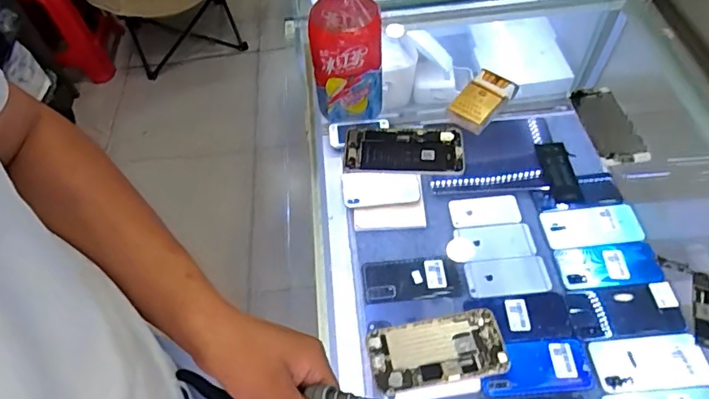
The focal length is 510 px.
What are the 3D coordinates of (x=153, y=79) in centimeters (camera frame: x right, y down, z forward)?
(-85.0, -50.8, 209.5)

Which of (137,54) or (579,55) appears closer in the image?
(579,55)

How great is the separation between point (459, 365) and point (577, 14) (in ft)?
2.473

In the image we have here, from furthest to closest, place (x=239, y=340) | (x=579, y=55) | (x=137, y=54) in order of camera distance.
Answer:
1. (x=137, y=54)
2. (x=579, y=55)
3. (x=239, y=340)

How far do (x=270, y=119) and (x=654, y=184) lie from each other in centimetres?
138.5

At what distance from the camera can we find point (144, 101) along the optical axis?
6.888ft

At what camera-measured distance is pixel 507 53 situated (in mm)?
1136

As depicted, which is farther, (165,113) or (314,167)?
(165,113)

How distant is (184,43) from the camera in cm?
218.4

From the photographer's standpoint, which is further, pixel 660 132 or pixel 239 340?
pixel 660 132

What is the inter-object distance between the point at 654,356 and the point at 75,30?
205.3 cm

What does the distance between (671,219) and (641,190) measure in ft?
1.052

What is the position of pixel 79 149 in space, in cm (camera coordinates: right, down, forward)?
(-23.3, -4.3, 41.8)

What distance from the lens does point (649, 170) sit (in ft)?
3.937

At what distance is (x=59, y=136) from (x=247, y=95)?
1.779 m

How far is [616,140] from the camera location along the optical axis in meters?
0.741

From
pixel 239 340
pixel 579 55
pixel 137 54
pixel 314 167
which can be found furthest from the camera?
pixel 137 54

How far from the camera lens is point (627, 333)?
797 millimetres

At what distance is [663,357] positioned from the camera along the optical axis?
30.51 inches

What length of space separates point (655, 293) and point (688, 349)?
8.9cm

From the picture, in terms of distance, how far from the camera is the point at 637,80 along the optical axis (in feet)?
3.352

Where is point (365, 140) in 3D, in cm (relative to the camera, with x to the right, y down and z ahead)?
(1.5, -8.0, 69.1)

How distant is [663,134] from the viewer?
1.130 m
